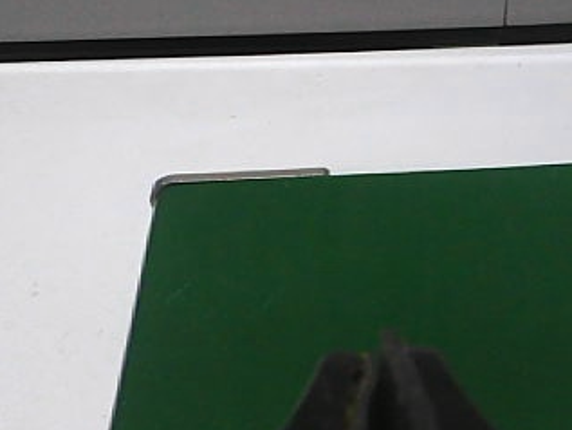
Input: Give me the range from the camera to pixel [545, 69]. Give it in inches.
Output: 21.3 inches
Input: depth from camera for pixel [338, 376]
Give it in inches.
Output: 4.3 inches
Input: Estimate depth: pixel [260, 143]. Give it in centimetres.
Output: 52.1 centimetres
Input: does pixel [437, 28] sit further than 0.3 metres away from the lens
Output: yes
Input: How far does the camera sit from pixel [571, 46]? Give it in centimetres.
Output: 55.5 centimetres
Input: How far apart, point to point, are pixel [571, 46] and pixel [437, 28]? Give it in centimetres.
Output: 8.7 centimetres
